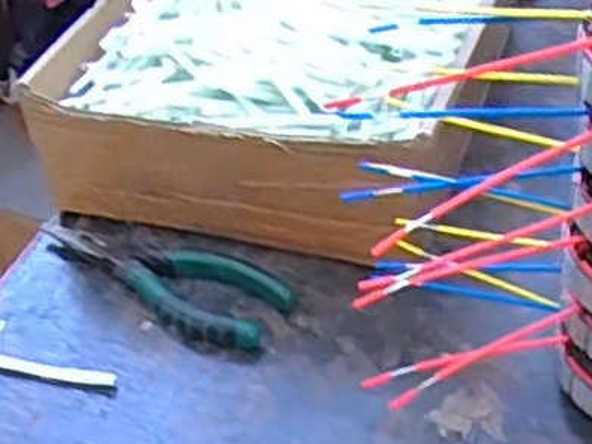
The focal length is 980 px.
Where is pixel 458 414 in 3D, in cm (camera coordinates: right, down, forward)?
(7.7, 9.1, 46.6)

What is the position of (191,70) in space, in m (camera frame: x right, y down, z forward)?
(-0.060, -0.087, 0.565)

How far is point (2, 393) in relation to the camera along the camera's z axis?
1.625ft

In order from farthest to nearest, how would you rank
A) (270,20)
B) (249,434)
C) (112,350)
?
(270,20), (112,350), (249,434)

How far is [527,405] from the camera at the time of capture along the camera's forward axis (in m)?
0.47

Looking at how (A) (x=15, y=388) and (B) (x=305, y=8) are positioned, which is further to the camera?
(B) (x=305, y=8)

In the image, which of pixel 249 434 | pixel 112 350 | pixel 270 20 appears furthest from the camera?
pixel 270 20

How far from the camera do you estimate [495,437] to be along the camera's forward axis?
0.45 m

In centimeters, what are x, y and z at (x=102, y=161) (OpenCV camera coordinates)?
(-11.2, -3.5, 57.0)

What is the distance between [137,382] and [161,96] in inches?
6.42

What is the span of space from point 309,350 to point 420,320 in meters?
0.06

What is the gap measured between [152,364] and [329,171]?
0.436ft

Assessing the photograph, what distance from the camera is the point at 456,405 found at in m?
0.47

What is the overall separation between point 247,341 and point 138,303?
0.07 m

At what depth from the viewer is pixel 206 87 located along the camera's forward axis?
21.68 inches

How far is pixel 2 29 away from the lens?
1059 mm

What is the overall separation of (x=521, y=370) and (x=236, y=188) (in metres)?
0.18

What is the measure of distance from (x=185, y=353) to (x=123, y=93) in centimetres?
16.2

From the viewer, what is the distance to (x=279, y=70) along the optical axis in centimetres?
54.4

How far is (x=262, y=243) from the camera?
0.57 m

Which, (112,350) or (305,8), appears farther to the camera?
(305,8)

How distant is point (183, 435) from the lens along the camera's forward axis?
0.47 m

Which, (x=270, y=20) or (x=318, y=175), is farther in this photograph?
(x=270, y=20)
